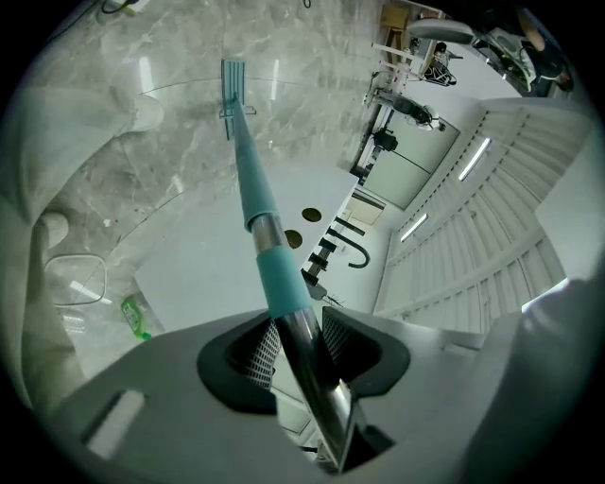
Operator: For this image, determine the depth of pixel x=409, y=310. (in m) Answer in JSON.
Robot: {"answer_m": 2.39}
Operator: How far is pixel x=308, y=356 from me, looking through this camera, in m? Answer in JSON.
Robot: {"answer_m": 0.08}
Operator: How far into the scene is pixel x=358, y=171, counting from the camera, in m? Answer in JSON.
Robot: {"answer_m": 4.46}
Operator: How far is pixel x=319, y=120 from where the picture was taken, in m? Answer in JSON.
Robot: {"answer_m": 1.05}
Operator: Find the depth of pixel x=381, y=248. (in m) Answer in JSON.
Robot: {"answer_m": 4.84}
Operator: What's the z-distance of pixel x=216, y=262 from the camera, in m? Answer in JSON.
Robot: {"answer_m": 0.50}
